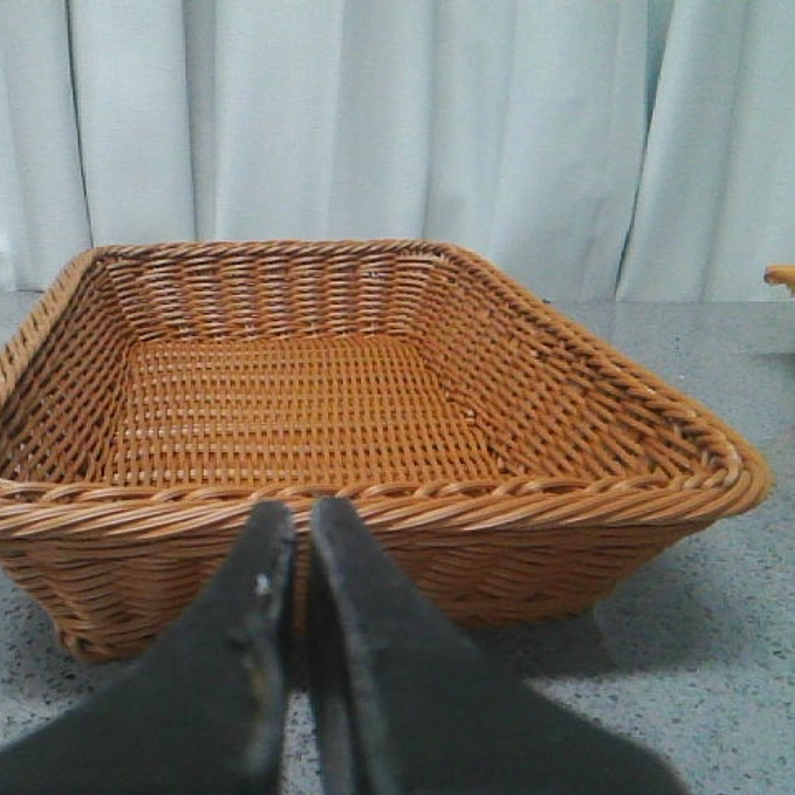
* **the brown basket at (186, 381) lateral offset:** Left 57 mm.
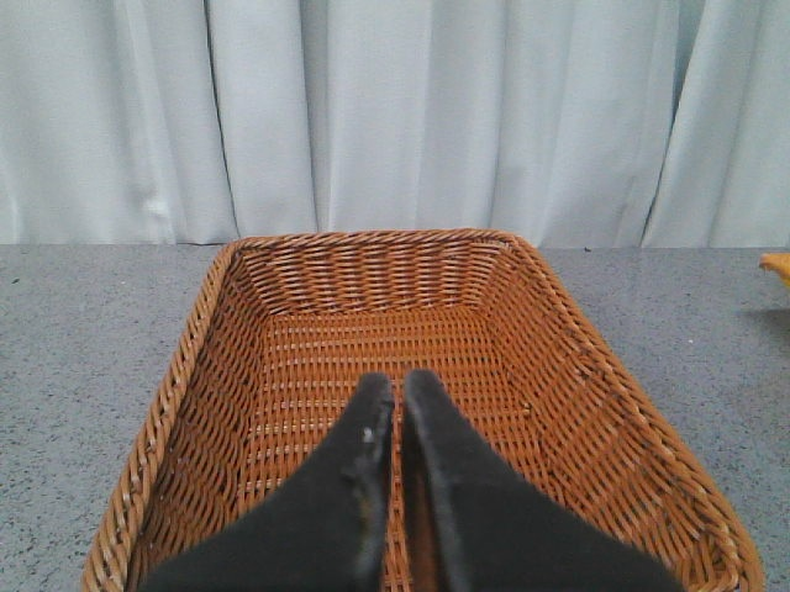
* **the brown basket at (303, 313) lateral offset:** Left 70 mm.
